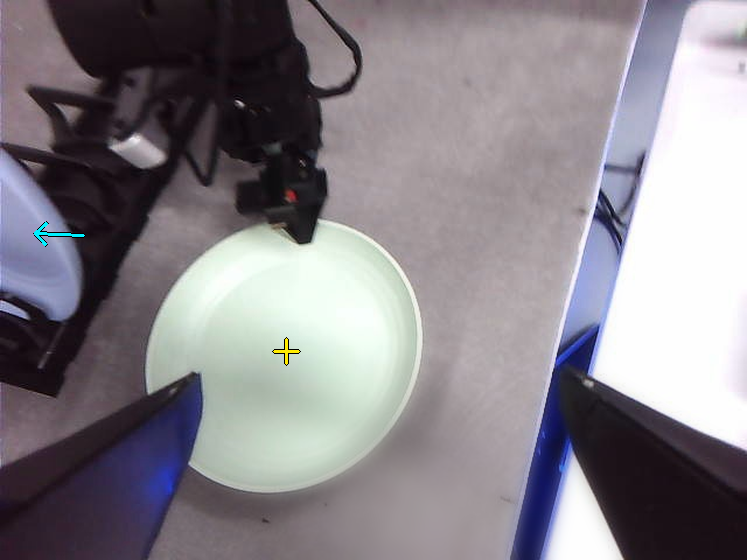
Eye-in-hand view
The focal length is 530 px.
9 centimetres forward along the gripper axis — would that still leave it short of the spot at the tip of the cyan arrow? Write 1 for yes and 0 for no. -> 1
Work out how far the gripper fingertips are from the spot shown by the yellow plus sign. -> roughly 27.5 centimetres
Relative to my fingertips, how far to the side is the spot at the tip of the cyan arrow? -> left 22.5 centimetres
